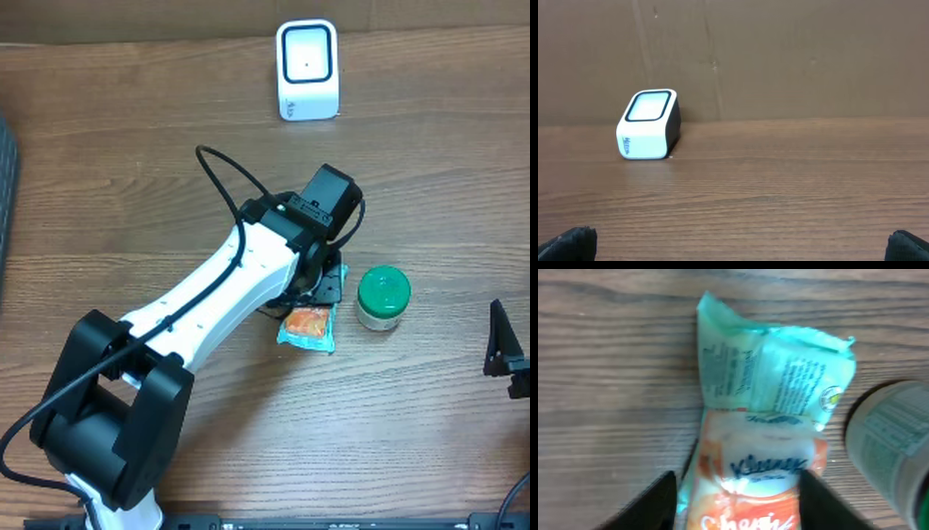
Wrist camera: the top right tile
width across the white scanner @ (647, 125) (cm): 11.1
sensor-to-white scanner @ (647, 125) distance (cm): 51.1
